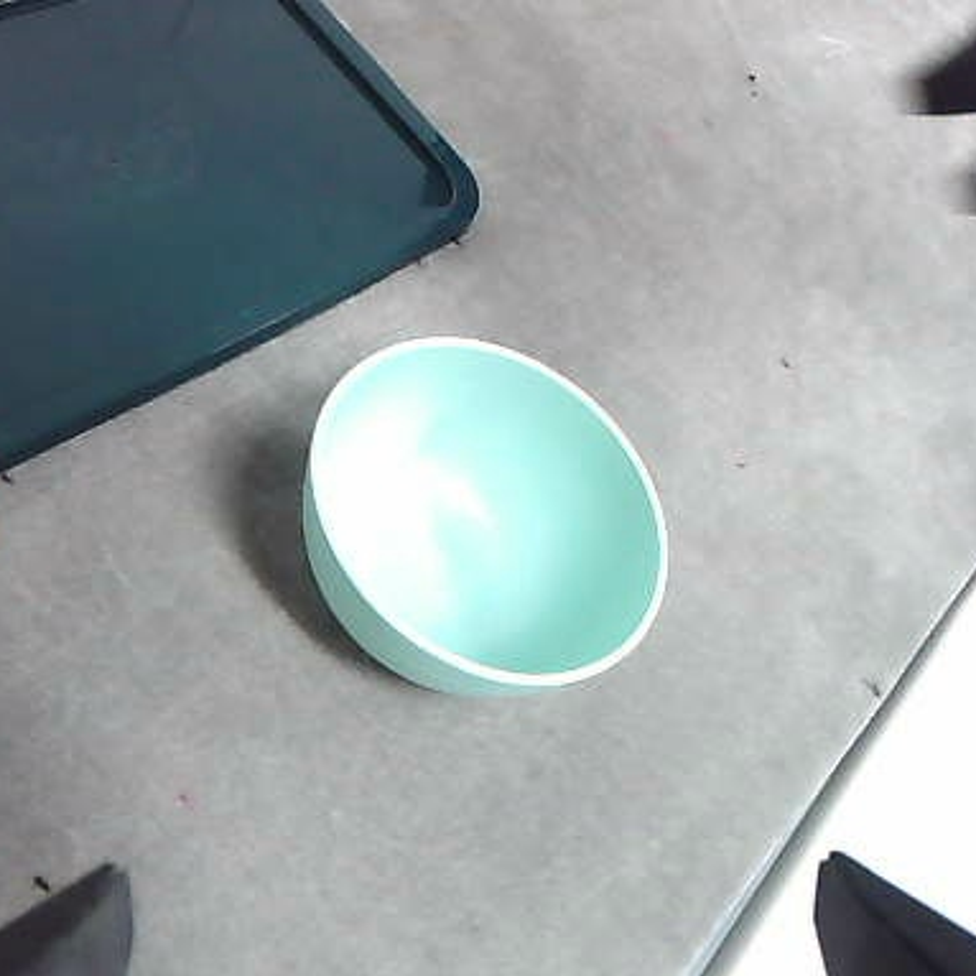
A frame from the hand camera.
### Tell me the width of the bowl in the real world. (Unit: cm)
about 11.9 centimeters

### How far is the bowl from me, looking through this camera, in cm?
about 42.3 centimeters

